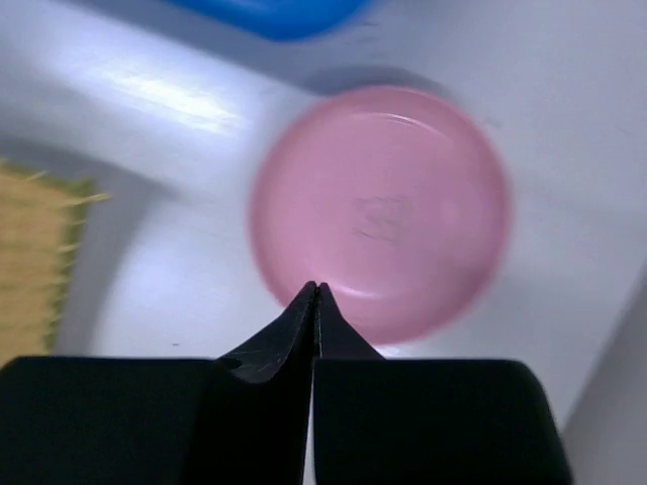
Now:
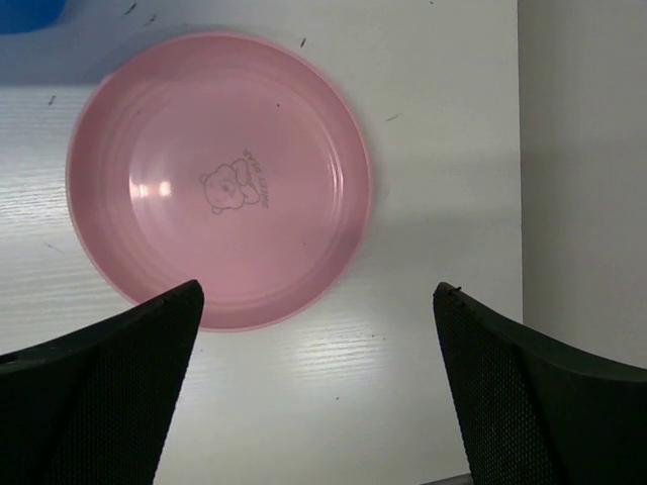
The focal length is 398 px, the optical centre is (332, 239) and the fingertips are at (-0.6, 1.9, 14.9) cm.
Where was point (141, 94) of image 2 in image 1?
[345, 115]
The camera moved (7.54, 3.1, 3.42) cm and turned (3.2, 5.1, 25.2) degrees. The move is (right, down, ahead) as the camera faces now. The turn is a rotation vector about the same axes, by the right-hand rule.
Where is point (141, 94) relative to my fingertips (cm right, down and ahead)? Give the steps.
Match in image 1: (345, 115)
Lens distortion: small
Without the rotation = (345, 115) rotated by (-3.2, -5.1, -25.2) degrees = (262, 151)
Parallax in x = 262 - 141 = 121 px
Pixels from centre = 262 - 332 = -70 px
Depth = (focal length * move right - pixels from centre * move ahead) / parallax = (398 * 7.54 - (-70) * 3.42) / 121 = (3000.92 - (-239.4)) / 121 = 3240.32 / 121 = 26.8 cm
Right of the camera ≈ -13.1 cm
Down from the camera ≈ -9.9 cm
Offset = (right, down, depth) - fingertips = (-13.1, -9.9, 26.8) - (-0.6, 1.9, 14.9) = (-12.5, -11.8, 11.9) cm
Would the fingertips close on that exact spot? no
